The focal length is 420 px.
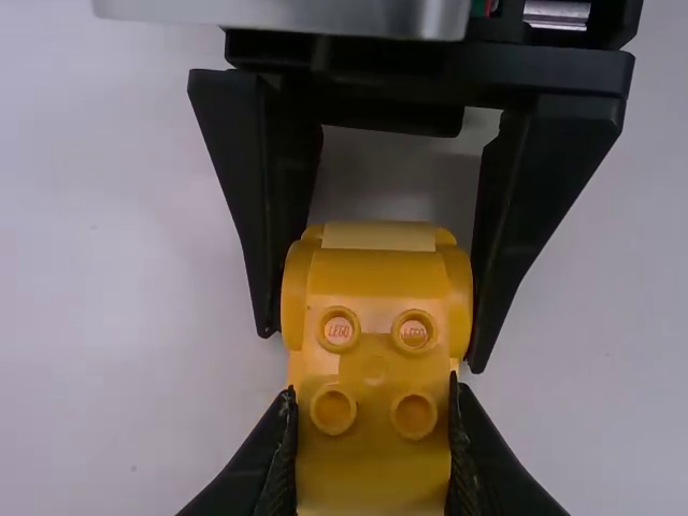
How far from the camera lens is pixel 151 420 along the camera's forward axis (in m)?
0.141

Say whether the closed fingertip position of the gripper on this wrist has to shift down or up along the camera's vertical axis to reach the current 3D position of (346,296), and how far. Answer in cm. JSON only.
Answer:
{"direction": "up", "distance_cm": 2.7}

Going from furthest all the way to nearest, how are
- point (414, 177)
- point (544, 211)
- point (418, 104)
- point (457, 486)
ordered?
point (414, 177), point (418, 104), point (544, 211), point (457, 486)

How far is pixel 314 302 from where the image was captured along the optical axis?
0.095 m

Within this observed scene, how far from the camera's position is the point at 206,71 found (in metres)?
0.099

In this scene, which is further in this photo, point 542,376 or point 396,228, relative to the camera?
point 542,376

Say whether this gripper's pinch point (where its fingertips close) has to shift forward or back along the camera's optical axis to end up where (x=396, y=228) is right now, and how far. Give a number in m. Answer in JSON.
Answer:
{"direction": "forward", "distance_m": 0.022}

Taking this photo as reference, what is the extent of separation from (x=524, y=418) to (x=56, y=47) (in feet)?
0.810

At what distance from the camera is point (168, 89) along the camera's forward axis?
17.9 centimetres

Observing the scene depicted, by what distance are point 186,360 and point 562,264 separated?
0.138 metres

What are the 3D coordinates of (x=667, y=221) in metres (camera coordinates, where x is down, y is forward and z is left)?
(-0.015, 0.154, -0.116)

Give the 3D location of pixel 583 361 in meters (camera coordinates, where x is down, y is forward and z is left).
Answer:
(0.034, 0.142, -0.078)

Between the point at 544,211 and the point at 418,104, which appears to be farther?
the point at 418,104

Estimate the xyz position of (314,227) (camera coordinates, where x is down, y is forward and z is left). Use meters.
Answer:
(-0.010, 0.121, 0.011)

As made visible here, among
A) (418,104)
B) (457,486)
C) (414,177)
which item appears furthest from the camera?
(414,177)

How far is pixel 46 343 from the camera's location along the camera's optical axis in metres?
0.150

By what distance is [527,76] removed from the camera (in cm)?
8.7

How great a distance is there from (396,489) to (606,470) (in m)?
0.112

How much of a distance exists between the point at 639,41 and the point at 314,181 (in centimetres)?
15.2

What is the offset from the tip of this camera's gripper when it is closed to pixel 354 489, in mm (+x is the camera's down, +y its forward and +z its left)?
(13, -7, 0)

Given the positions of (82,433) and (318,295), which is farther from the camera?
(82,433)

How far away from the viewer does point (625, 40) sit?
0.292 ft

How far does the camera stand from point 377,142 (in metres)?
0.168

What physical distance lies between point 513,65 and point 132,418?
154 mm

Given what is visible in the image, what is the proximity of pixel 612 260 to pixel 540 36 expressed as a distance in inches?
3.67

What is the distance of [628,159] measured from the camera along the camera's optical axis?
162mm

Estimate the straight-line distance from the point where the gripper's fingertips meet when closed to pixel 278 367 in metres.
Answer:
0.056
